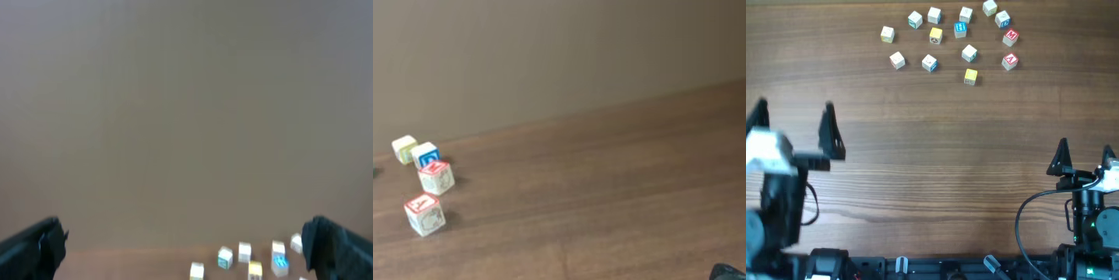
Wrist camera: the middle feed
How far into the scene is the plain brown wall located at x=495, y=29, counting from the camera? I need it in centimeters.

about 56.7 centimeters

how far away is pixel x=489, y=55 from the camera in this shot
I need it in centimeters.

about 58.3 centimeters

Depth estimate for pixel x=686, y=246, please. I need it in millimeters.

about 364 millimeters

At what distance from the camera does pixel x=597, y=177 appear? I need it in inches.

about 18.9 inches

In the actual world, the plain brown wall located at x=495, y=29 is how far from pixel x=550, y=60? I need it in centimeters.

about 9.6 centimeters

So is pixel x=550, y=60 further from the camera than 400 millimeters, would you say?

yes

